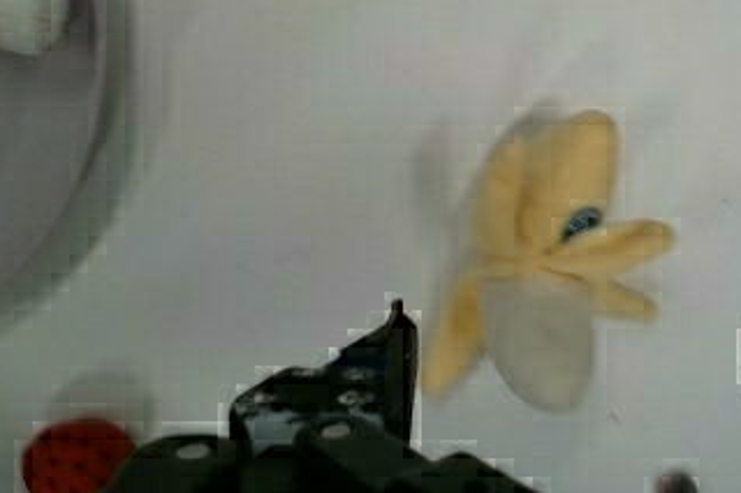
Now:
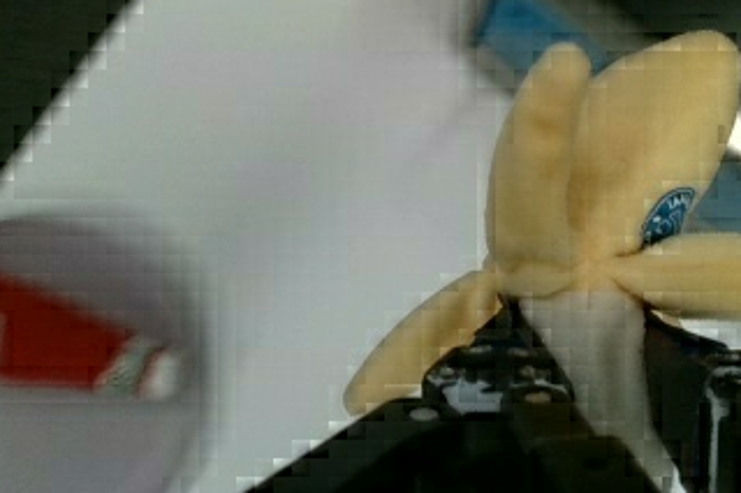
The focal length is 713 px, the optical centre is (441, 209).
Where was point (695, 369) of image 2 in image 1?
on the gripper
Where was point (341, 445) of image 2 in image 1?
on the gripper
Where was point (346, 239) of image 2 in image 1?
out of view
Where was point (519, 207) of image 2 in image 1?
moved
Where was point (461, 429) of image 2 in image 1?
on the gripper
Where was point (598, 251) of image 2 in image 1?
moved
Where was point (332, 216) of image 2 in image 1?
out of view
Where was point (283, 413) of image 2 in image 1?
out of view
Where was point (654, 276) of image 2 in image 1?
moved
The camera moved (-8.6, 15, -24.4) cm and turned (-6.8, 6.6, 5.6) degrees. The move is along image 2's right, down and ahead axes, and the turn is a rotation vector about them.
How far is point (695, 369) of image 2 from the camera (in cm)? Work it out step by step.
In image 1: it moves with the camera, so can't triangulate
Depth ≈ 13.2 cm
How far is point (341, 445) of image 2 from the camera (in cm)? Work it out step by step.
In image 1: it moves with the camera, so can't triangulate
Depth ≈ 9.8 cm
